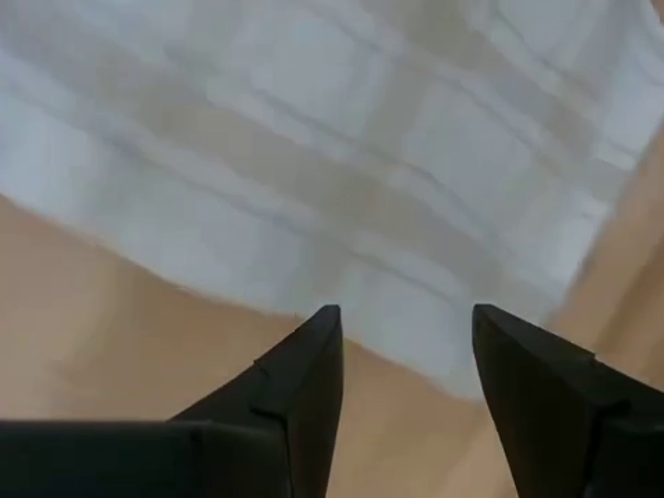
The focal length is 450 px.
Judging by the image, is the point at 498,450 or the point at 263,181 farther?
the point at 498,450

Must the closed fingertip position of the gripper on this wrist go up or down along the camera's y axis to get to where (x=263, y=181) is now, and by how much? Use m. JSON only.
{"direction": "up", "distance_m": 0.047}

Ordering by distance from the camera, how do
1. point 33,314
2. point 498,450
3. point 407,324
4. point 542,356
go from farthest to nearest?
point 498,450 > point 407,324 > point 33,314 > point 542,356

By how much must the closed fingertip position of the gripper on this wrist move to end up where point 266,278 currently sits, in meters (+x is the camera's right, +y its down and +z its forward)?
(-0.045, -0.008, 0.082)

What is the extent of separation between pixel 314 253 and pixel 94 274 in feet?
0.277

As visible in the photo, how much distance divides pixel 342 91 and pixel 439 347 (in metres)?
0.128

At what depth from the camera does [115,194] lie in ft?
0.557

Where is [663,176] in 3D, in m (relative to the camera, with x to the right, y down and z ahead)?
(0.183, -0.040, 0.233)

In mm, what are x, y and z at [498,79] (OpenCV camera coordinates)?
(75, -76, 196)

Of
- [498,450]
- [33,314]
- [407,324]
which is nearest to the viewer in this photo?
[33,314]

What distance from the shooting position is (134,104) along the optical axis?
16.5 centimetres

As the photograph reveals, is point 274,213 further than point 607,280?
No

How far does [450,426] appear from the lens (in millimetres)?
235

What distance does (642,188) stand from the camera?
0.230 meters

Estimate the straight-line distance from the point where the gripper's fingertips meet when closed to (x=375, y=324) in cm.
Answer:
10.1

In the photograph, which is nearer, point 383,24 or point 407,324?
point 383,24

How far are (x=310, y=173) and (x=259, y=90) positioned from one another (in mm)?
37

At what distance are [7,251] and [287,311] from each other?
10.4 centimetres

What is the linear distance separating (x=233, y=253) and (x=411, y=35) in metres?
0.116

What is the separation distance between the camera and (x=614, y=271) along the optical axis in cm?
23.9

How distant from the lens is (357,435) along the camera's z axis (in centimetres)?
22.1

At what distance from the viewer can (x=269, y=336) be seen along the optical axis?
7.81 inches

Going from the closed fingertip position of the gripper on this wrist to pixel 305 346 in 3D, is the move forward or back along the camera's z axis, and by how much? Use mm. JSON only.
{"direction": "back", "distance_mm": 27}

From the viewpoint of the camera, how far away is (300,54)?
174 millimetres

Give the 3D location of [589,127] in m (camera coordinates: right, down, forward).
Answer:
(0.128, -0.060, 0.213)

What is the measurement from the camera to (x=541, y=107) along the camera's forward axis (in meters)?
0.204
